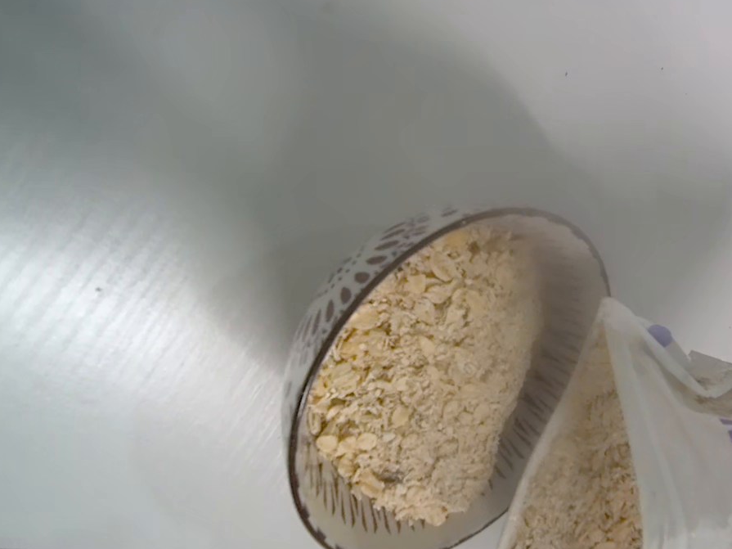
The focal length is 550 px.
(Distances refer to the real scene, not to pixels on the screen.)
| the point at x=20, y=304 distance from the point at x=384, y=386 | 9 cm |
| the point at x=92, y=444 camera depth | 18 cm |
| range to the point at x=384, y=386 | 17 cm |
